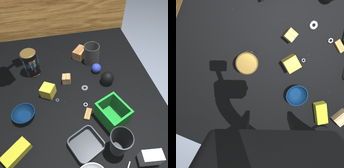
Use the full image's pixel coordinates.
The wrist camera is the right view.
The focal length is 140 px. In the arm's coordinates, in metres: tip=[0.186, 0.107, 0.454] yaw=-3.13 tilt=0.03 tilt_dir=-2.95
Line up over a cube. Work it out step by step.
Cube: pixel (290, 35)
Spot straight below the gripper: (260, 62)
Error right in the image ≈ 0.097 m
Error up in the image ≈ 0.099 m
Image right, in the arm's axes = (cos(yaw), sin(yaw)) = (cos(-3.13), sin(-3.13)) = (-1.000, -0.012)
Image up, in the arm's axes = (-sin(yaw), cos(yaw)) = (0.012, -1.000)
Move = error right · image right + error up · image up = 0.097 · (-1.000, -0.012) + 0.099 · (0.012, -1.000) = (-0.096, -0.100) m
New position = tip + move = (0.186, 0.107) + (-0.096, -0.100) = (0.090, 0.007) m
Length of the move = √((-0.096)² + (-0.100)²) = 0.139 m
Lined up already (within 0.02 m)? 0.139 ≥ 0.02, so no
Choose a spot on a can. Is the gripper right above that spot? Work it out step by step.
Can: pixel (247, 62)
Spot straight below the gripper: (260, 62)
Error right in the image ≈ -0.043 m
Error up in the image ≈ 0.021 m
Image right, in the arm's axes = (cos(yaw), sin(yaw)) = (cos(-3.13), sin(-3.13)) = (-1.000, -0.012)
Image up, in the arm's axes = (-sin(yaw), cos(yaw)) = (0.012, -1.000)
Move = error right · image right + error up · image up = -0.043 · (-1.000, -0.012) + 0.021 · (0.012, -1.000) = (0.043, -0.020) m
New position = tip + move = (0.186, 0.107) + (0.043, -0.020) = (0.229, 0.087) m
Length of the move = √(0.043² + (-0.020)²) = 0.047 m
Lined up (within 0.02 m)? 0.047 ≥ 0.02, so no
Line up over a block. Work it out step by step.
Block: pixel (291, 63)
Spot straight below the gripper: (260, 62)
Error right in the image ≈ 0.104 m
Error up in the image ≈ 0.006 m
Image right, in the arm's axes = (cos(yaw), sin(yaw)) = (cos(-3.13), sin(-3.13)) = (-1.000, -0.012)
Image up, in the arm's axes = (-sin(yaw), cos(yaw)) = (0.012, -1.000)
Move = error right · image right + error up · image up = 0.104 · (-1.000, -0.012) + 0.006 · (0.012, -1.000) = (-0.104, -0.007) m
New position = tip + move = (0.186, 0.107) + (-0.104, -0.007) = (0.082, 0.100) m
Length of the move = √((-0.104)² + (-0.007)²) = 0.104 m
Lined up already (within 0.02 m)? 0.104 ≥ 0.02, so no
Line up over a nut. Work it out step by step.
Nut: pixel (304, 60)
Spot straight below the gripper: (260, 62)
Error right in the image ≈ 0.164 m
Error up in the image ≈ 0.010 m
Image right, in the arm's axes = (cos(yaw), sin(yaw)) = (cos(-3.13), sin(-3.13)) = (-1.000, -0.012)
Image up, in the arm's axes = (-sin(yaw), cos(yaw)) = (0.012, -1.000)
Move = error right · image right + error up · image up = 0.164 · (-1.000, -0.012) + 0.010 · (0.012, -1.000) = (-0.164, -0.012) m
New position = tip + move = (0.186, 0.107) + (-0.164, -0.012) = (0.022, 0.095) m
Length of the move = √((-0.164)² + (-0.012)²) = 0.164 m
Lined up already (within 0.02 m)? 0.164 ≥ 0.02, so no
